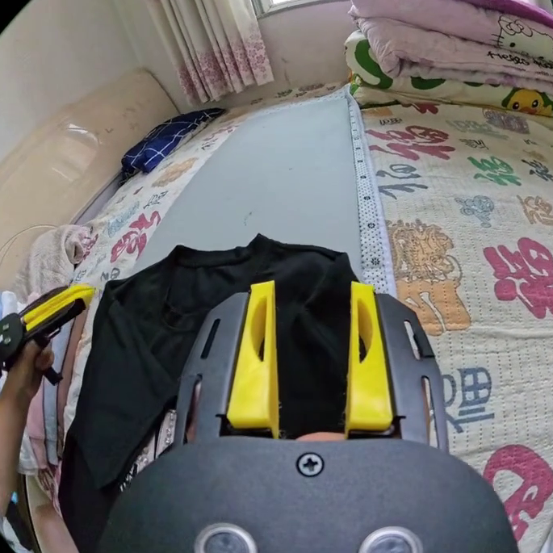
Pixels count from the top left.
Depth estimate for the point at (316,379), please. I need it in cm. about 24.4 centimeters
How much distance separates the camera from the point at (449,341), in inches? about 9.0 inches
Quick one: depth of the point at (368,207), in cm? about 39.7 centimeters
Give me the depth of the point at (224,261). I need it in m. about 0.414 meters
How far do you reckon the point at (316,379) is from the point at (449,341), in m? about 0.180 meters
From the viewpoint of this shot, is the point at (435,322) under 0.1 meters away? nope
